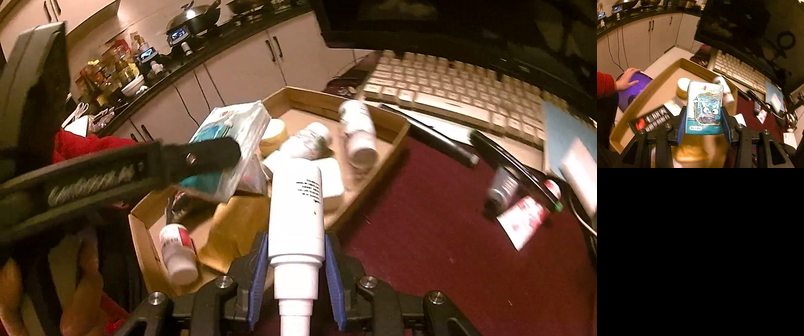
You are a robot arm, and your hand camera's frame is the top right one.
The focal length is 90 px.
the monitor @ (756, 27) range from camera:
0.25 m.
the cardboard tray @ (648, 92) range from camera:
0.18 m.
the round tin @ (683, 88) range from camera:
0.20 m.
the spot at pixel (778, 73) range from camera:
0.35 m.
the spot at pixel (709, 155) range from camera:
0.15 m.
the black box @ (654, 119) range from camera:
0.14 m.
